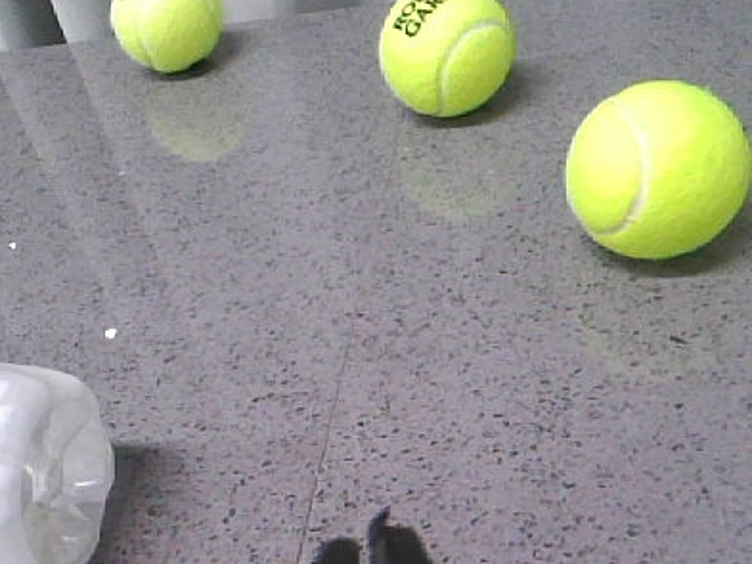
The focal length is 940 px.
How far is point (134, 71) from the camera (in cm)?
62.0
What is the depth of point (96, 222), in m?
0.48
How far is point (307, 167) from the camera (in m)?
0.48
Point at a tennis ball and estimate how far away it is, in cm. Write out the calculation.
Position in the image: (446, 44)
Opposite edges: (379, 46), (513, 46)
Apparent size = 513 − 379 = 134 px
Real size ≈ 6.6 cm
Distance from the camera = focal length × real size ÷ apparent size = 940 × 6.6 ÷ 134 = 46.3 cm
